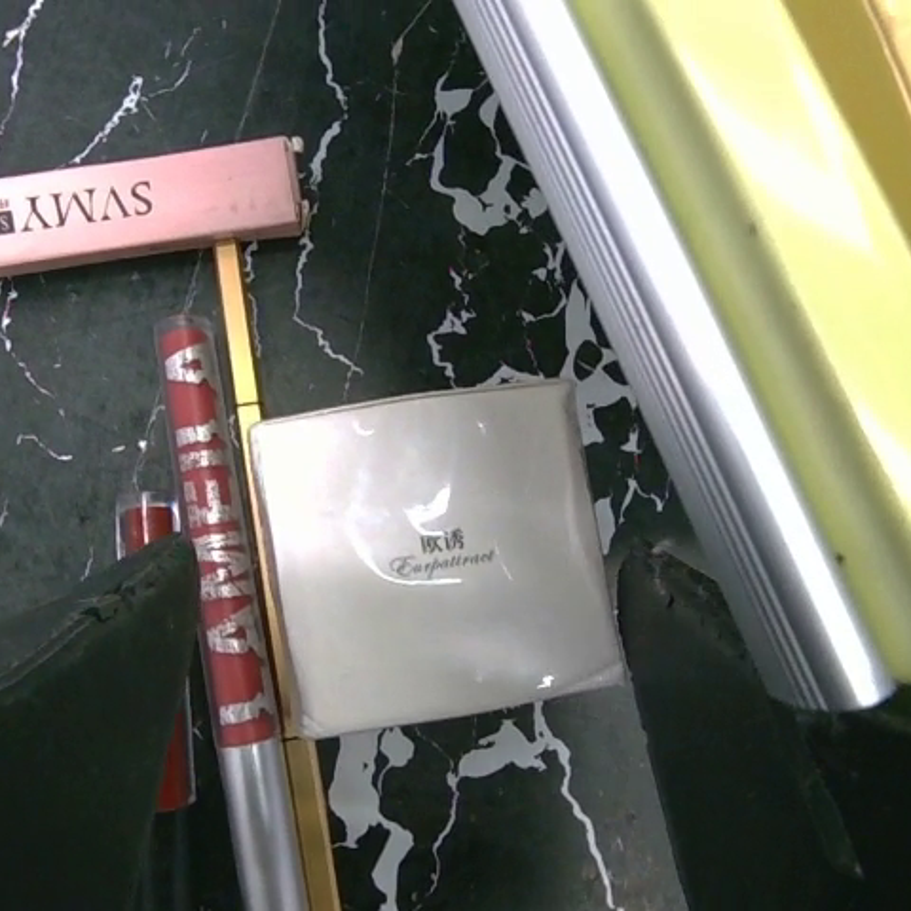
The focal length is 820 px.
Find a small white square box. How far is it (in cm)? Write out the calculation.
Location: (418, 488)
Edges: (272, 582), (596, 529)
Size in pixels = √((596 - 272)² + (582 - 529)²) = 328 px
Actual size ≈ 5.6 cm
Depth = focal length · actual size / size in pixels = 820 · 5.6 / 328 = 14.0 cm
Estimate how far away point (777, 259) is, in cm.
6.1
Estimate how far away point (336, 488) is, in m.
0.14
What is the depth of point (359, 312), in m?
0.20
